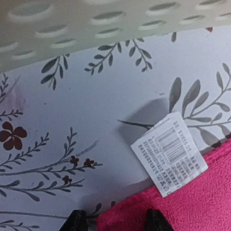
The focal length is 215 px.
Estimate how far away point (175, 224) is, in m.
0.09
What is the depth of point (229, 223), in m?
0.09
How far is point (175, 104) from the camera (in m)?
0.09
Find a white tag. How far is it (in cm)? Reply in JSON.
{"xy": [169, 162], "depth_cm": 9.4}
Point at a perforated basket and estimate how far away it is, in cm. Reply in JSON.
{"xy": [105, 12], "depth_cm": 4.7}
